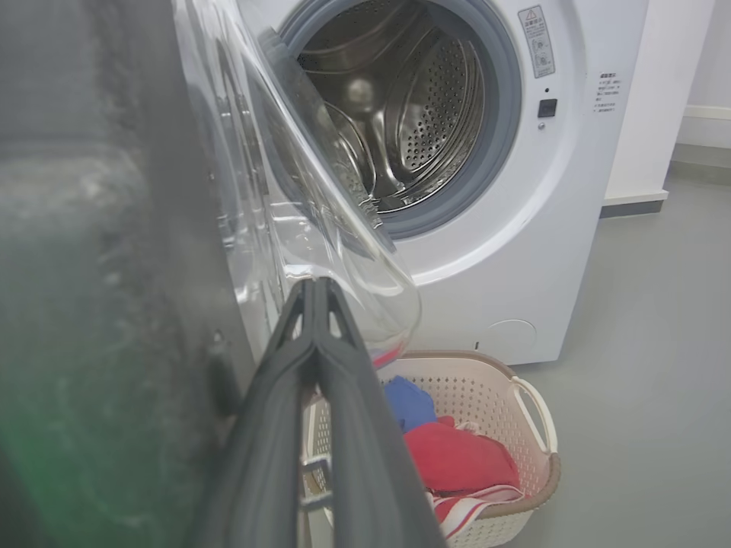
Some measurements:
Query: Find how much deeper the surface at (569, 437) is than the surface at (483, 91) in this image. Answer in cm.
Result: 13.0
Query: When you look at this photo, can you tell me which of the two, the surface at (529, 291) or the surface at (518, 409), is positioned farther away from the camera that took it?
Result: surface at (529, 291)
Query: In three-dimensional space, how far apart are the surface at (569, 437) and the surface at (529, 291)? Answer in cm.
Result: 24.6
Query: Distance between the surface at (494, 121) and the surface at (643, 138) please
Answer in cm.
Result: 91.6
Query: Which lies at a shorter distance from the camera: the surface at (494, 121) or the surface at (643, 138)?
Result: surface at (494, 121)
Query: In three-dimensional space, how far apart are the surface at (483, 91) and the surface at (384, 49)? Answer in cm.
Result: 39.5
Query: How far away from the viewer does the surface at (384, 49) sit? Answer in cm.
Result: 78.9
